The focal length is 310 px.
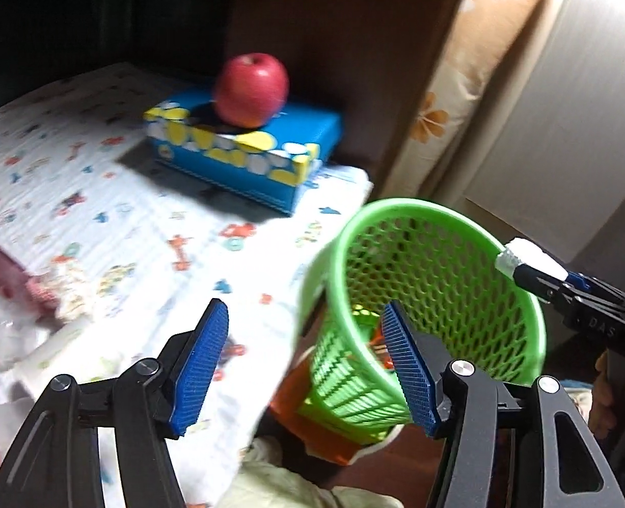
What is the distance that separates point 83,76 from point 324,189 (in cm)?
65.6

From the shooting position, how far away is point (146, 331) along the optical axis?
252mm

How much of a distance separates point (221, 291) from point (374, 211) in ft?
0.60

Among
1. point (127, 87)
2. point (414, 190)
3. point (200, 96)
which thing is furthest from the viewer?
point (414, 190)

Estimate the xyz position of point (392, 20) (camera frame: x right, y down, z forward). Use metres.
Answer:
(0.103, -0.285, 0.301)

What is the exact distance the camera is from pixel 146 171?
0.38 metres

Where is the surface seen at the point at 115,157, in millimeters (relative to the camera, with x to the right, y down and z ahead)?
(-292, -138, 384)

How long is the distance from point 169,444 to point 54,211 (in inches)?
12.37

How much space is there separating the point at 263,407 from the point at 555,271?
271 millimetres

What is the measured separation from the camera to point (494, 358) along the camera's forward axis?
0.33 m

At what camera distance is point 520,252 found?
0.22 metres

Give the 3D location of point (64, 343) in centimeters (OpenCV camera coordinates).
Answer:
(-18.0, 7.1, 17.1)

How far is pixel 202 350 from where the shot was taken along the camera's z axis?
3.64 inches

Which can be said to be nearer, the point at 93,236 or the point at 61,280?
the point at 61,280

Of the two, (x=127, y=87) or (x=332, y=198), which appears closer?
(x=332, y=198)

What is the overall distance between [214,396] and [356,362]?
118mm

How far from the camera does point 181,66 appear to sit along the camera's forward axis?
59.9cm

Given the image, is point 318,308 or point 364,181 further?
point 364,181

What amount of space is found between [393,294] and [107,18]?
0.91 m

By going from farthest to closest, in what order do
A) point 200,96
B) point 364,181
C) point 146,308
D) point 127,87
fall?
point 127,87
point 364,181
point 200,96
point 146,308

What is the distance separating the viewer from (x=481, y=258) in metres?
0.38

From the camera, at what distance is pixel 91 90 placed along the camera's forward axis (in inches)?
19.31

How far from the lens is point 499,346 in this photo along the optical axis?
1.115 feet
